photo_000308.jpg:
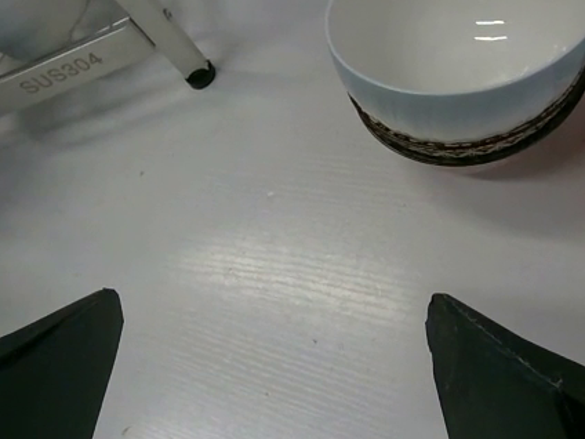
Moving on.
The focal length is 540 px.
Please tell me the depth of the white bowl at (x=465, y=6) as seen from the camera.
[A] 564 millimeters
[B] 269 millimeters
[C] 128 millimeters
[B] 269 millimeters
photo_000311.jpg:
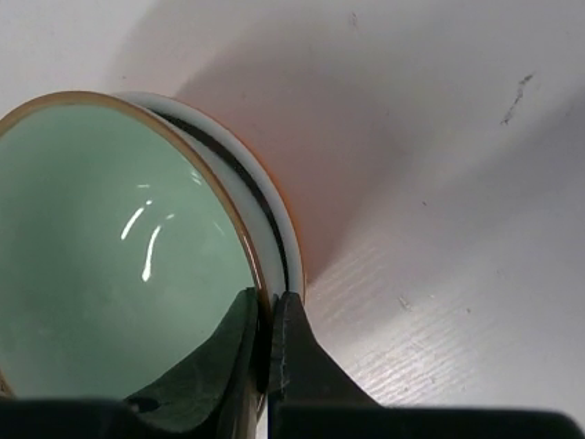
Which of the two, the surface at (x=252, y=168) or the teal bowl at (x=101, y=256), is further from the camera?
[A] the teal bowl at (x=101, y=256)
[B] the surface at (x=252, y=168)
[A] the teal bowl at (x=101, y=256)
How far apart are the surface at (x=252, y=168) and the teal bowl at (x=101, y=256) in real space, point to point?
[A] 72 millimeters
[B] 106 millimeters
[A] 72 millimeters
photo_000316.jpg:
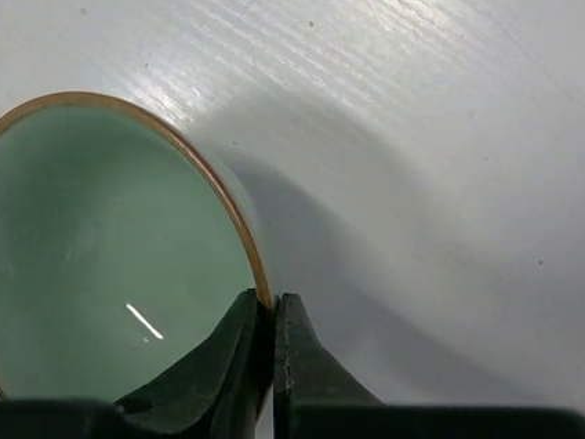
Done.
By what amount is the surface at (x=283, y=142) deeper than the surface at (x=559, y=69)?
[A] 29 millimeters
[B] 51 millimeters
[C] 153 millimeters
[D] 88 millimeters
[A] 29 millimeters
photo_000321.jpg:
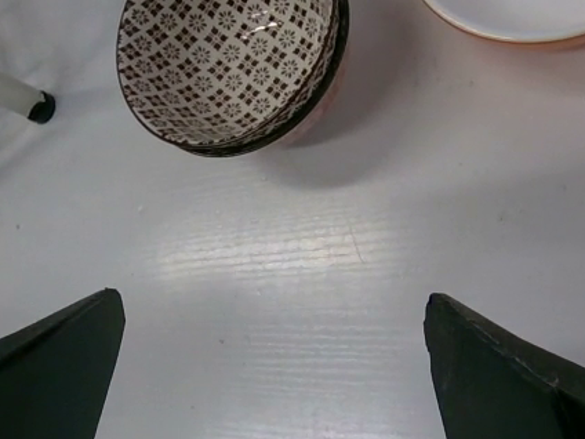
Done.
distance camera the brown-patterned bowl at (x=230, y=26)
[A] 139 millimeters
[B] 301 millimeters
[B] 301 millimeters
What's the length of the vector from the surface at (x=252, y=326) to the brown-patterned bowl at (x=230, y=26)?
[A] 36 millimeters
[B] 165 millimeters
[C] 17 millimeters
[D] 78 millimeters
[B] 165 millimeters
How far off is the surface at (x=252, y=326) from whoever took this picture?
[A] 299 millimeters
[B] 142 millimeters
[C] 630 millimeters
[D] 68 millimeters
[A] 299 millimeters
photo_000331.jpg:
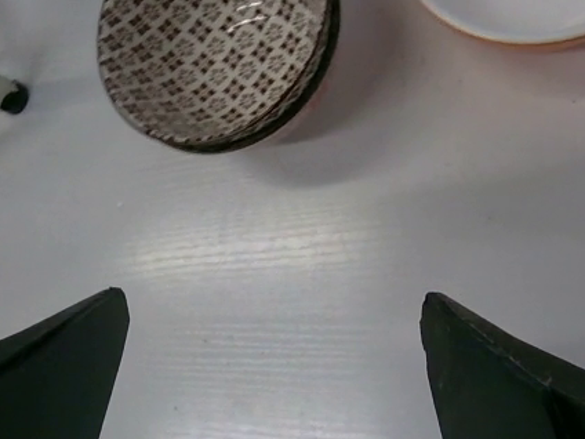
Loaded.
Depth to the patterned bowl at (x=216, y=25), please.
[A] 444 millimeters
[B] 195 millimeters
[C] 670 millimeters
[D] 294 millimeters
[D] 294 millimeters
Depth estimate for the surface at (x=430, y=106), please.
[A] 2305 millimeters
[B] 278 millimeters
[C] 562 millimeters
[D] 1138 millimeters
[B] 278 millimeters
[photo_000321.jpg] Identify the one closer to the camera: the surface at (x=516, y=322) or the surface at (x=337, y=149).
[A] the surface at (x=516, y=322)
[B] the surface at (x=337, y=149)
[A] the surface at (x=516, y=322)
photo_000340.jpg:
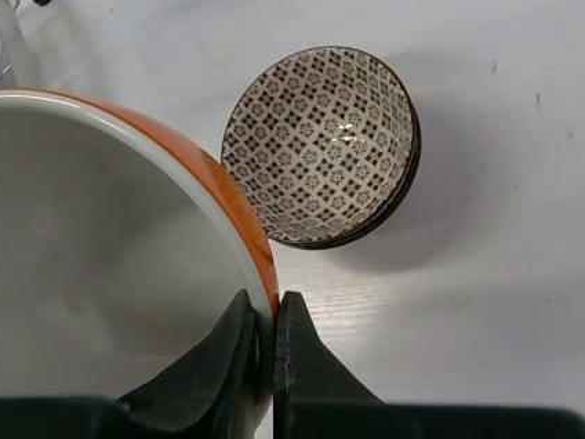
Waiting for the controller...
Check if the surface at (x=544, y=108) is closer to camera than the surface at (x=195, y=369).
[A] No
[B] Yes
[A] No
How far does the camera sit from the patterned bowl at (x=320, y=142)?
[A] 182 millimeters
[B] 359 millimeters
[B] 359 millimeters
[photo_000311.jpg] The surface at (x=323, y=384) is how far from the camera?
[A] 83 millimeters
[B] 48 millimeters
[A] 83 millimeters
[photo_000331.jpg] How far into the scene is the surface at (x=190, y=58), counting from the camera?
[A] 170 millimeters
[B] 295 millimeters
[B] 295 millimeters
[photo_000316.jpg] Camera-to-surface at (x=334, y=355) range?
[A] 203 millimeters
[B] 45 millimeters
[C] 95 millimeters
[A] 203 millimeters
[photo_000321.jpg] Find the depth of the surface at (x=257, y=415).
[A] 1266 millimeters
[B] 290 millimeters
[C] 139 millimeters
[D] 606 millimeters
[B] 290 millimeters
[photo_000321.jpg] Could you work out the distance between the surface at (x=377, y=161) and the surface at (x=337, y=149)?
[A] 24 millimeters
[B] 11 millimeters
[A] 24 millimeters
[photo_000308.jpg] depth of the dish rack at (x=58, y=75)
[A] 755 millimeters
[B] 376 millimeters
[B] 376 millimeters
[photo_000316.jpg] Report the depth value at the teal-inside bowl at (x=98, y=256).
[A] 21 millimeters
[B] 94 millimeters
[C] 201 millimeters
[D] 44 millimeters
[C] 201 millimeters
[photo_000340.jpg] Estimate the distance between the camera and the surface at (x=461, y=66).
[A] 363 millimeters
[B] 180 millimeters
[A] 363 millimeters
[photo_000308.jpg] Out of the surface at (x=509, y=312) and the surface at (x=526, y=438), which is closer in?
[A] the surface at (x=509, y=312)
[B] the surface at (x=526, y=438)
[B] the surface at (x=526, y=438)
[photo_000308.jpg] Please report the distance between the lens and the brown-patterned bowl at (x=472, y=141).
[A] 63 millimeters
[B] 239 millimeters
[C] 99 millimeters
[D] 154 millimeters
[B] 239 millimeters
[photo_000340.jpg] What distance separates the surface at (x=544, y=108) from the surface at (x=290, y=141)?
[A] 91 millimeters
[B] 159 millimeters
[B] 159 millimeters
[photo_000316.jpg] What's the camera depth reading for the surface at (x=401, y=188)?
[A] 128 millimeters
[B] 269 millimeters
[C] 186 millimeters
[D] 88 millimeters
[C] 186 millimeters
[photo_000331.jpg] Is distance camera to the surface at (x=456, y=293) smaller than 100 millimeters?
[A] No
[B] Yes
[A] No
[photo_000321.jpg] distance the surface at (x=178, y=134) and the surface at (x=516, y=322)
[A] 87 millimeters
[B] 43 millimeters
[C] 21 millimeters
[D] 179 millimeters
[D] 179 millimeters
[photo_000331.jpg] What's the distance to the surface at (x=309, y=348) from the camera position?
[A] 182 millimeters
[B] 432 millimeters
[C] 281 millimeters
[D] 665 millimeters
[C] 281 millimeters
